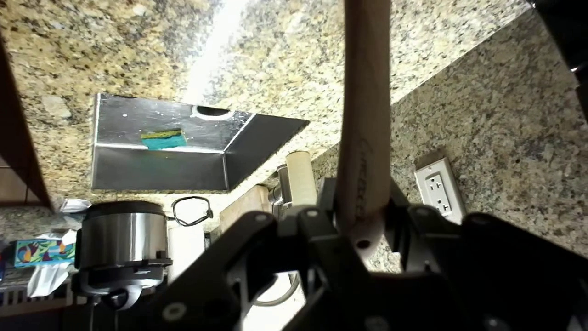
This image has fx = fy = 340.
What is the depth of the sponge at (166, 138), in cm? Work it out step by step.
Actual size: about 11.8 cm
Edge pixels: (142, 142), (183, 136)
Size in the image = sqrt((183 - 142)^2 + (142 - 136)^2) = 41 px
Depth = focal length * actual size / size in the image = 340 * 11.8 / 41 = 97.9 cm
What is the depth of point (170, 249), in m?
1.366
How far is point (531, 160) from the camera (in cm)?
46.1
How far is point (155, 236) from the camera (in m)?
1.031
